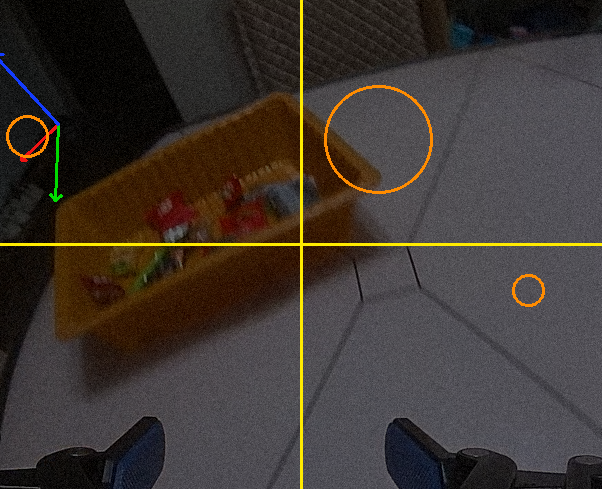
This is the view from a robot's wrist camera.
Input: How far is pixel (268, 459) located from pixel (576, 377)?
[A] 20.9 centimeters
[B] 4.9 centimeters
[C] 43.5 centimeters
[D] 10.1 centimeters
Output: [A] 20.9 centimeters
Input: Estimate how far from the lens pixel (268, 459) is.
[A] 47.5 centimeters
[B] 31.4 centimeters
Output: [B] 31.4 centimeters
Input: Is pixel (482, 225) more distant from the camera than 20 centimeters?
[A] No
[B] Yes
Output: [B] Yes
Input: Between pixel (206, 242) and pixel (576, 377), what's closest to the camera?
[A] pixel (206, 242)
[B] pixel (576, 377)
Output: [B] pixel (576, 377)
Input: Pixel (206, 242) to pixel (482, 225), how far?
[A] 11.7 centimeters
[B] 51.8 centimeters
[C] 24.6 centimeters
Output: [C] 24.6 centimeters
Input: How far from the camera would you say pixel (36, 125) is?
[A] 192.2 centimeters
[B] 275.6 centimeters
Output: [B] 275.6 centimeters
